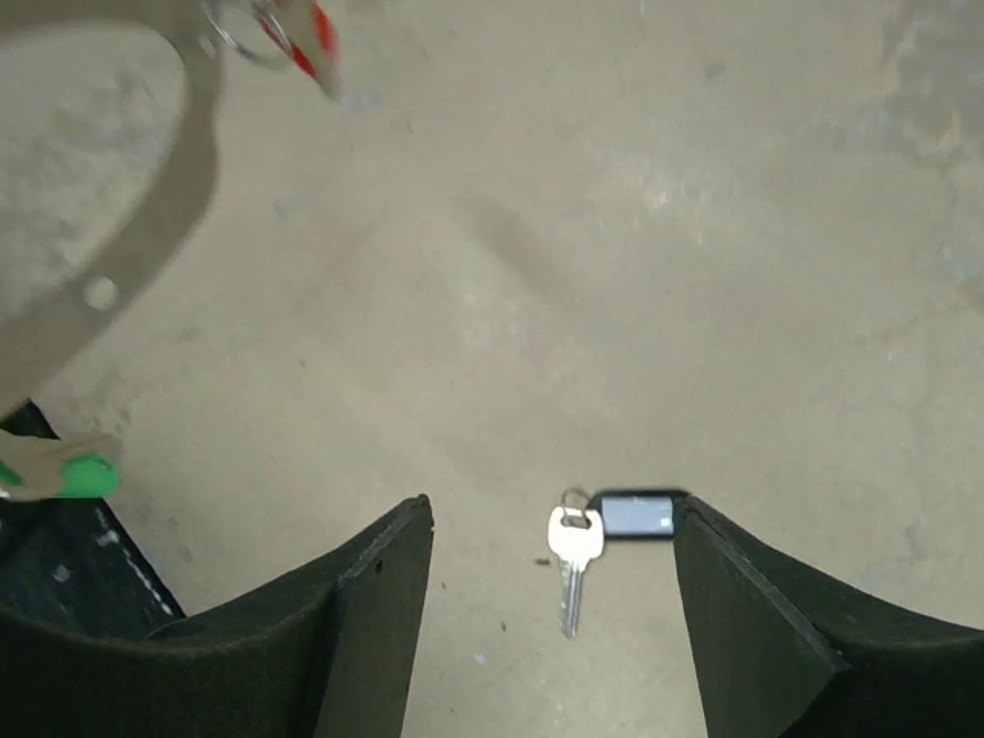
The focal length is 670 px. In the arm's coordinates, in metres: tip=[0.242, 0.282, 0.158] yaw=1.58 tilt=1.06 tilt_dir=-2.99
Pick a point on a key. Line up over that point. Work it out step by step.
Key: at (574, 523)
Going straight down, the gripper lands at: (637, 515)
Gap right in the image ≈ -0.028 m
Gap up in the image ≈ -0.003 m
Image right, in the arm's axes = (cos(yaw), sin(yaw)) = (cos(1.58), sin(1.58)) = (-0.009, 1.000)
Image up, in the arm's axes = (-sin(yaw), cos(yaw)) = (-1.000, -0.009)
Move = gap right × image right + gap up × image up = -0.028 × (-0.009, 1.000) + (-0.003) × (-1.000, -0.009) = (0.003, -0.028) m
Goal = tip + move = (0.242, 0.282) + (0.003, -0.028) = (0.245, 0.254) m
Distance to move = √(0.003² + (-0.028)²) = 0.028 m
Lined up to begin with (within 0.02 m)? 0.028 ≥ 0.02, so no
